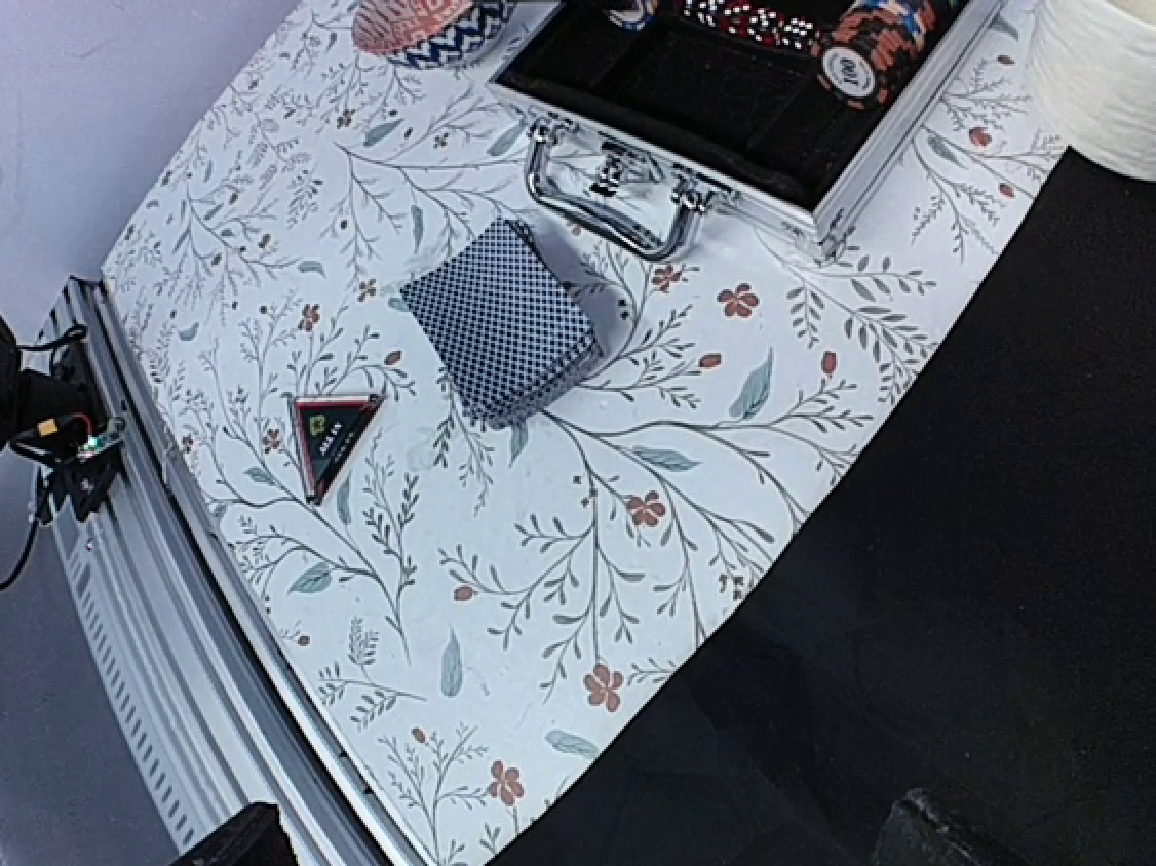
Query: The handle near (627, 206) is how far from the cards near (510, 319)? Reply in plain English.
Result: About 3.2 inches, straight-line.
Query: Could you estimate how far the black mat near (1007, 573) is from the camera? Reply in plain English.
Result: That's 8.5 inches.
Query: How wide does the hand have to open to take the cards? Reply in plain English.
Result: It's about 2.5 inches across.
